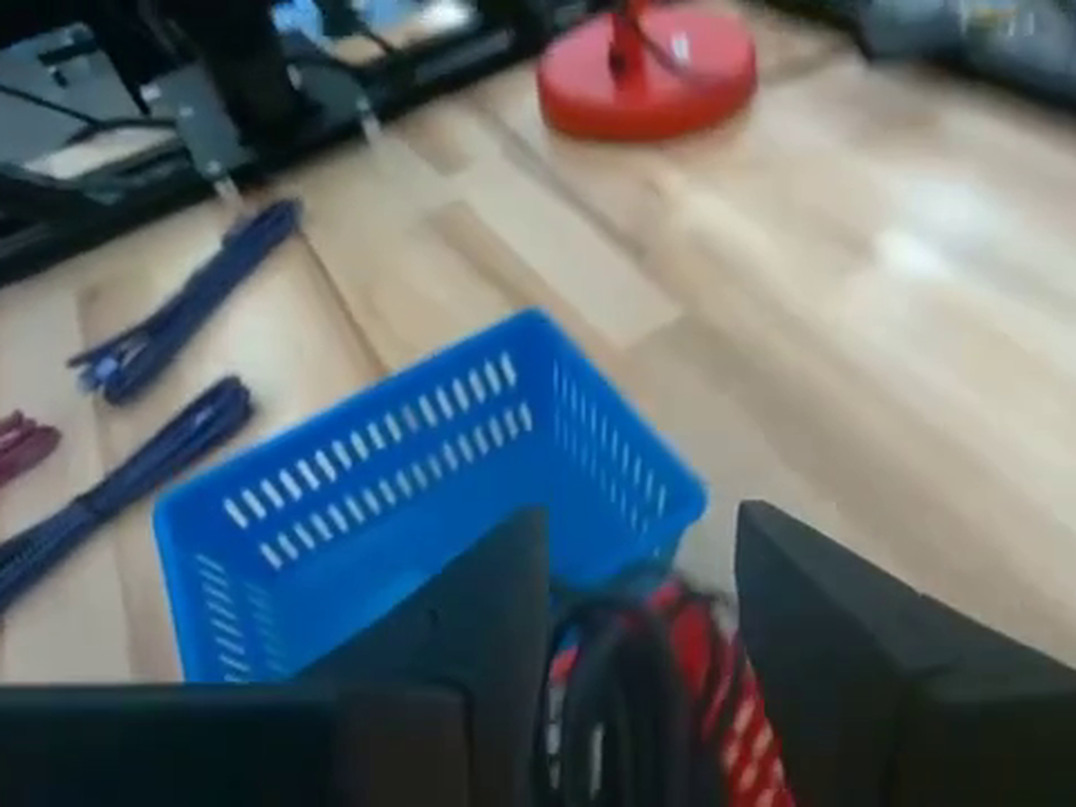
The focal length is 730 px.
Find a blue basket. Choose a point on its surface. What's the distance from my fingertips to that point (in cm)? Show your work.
Where the fingertips would meet: at (649, 533), depth: about 10.9 cm
Blue basket: at (323, 523), depth: about 28.1 cm
Ahead = object depth - fingertip depth = 28.1 - 10.9 = 17.2 cm
Right of the fingertips: about -10.9 cm
Down from the fingertips: about 2.6 cm
Distance = sqrt(ahead^2 + right^2 + down^2) = sqrt(17.2^2 + (-10.9)^2 + 2.6^2) = 20.5 cm
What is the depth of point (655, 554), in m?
0.212
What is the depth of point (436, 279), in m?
0.399
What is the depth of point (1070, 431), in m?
0.273
